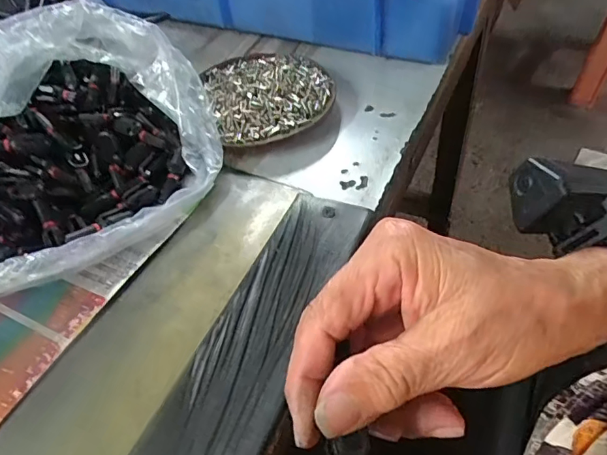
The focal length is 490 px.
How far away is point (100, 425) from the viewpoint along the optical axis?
22.7 cm

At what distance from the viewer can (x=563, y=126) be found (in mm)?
1344

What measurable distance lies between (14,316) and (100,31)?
0.591 ft

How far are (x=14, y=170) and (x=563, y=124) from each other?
1.386m

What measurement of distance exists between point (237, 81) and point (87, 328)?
207 mm

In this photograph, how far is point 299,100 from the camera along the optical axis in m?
0.356

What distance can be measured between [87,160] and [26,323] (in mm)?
113

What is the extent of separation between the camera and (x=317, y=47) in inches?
17.01

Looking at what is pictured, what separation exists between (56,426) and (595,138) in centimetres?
147.1

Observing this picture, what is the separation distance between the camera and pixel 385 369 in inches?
6.40

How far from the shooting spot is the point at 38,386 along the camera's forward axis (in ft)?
0.786

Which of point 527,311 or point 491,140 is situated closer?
point 527,311

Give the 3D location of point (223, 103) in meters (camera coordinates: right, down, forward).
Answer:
(-0.058, -0.090, 0.357)

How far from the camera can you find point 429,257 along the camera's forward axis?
17.6 cm

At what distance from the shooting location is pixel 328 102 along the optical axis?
0.354 metres

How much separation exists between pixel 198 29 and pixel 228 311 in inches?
12.92

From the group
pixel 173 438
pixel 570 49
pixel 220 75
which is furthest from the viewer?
pixel 570 49

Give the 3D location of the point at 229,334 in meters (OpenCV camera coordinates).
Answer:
(-0.036, 0.052, 0.239)

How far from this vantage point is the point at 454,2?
13.53 inches

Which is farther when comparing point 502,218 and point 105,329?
point 502,218

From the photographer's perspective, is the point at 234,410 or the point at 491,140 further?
the point at 491,140

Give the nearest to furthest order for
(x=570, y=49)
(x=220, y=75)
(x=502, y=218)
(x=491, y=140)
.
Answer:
(x=220, y=75) → (x=502, y=218) → (x=491, y=140) → (x=570, y=49)

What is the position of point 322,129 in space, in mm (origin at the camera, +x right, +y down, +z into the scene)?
(14, -70, 349)
